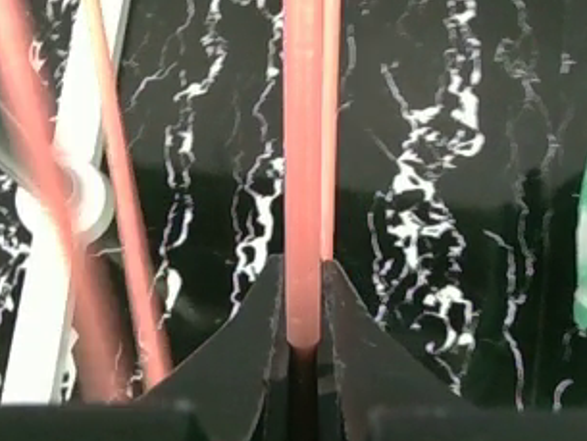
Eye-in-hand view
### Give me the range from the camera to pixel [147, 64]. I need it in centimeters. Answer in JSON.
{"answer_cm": 53.4}

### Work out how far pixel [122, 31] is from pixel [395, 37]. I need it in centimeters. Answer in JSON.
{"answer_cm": 19.6}

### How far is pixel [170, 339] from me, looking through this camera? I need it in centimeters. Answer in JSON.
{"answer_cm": 49.1}

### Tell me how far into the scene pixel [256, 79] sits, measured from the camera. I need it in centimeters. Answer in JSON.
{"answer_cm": 53.2}

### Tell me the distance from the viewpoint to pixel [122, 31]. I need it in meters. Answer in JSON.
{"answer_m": 0.531}

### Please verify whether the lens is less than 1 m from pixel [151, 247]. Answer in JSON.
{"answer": true}

